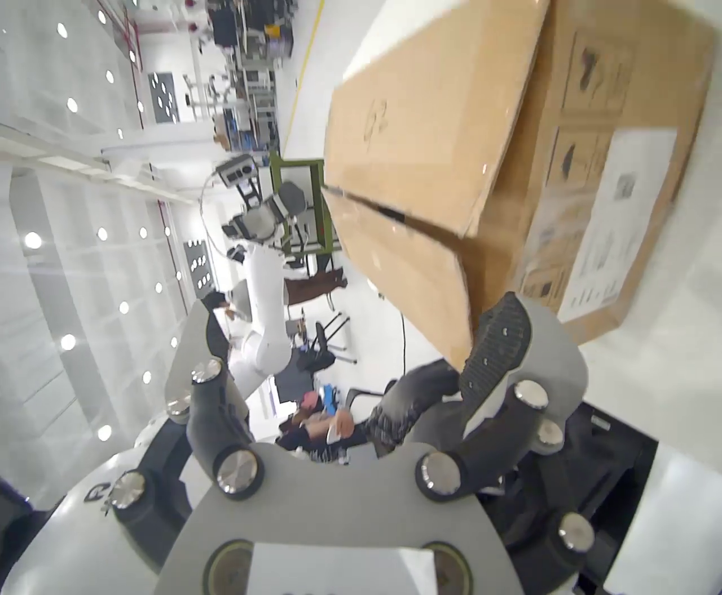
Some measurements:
(1) Is the spot at pixel (185, 186) nearer than 400 in to the camera or not?
Solution: Yes
(2) closest to cam between the spot at pixel (80, 146) and the spot at pixel (258, 513)? Tell me briefly.
Solution: The spot at pixel (258, 513) is closest.
(3) Measure how far the spot at pixel (516, 318) and the spot at pixel (185, 186) are from each other. Answer in inches. Tell me briefly.
Solution: I get 308.5 in.
(4) Depth-wise, which is further back, the spot at pixel (516, 318) or the spot at pixel (224, 466)? Tell me briefly.
Solution: It's the spot at pixel (516, 318).
(5) distance from the spot at pixel (265, 496) to the spot at pixel (80, 146)? Answer in inches. Tell me briefly.
Solution: The distance is about 264.3 in.
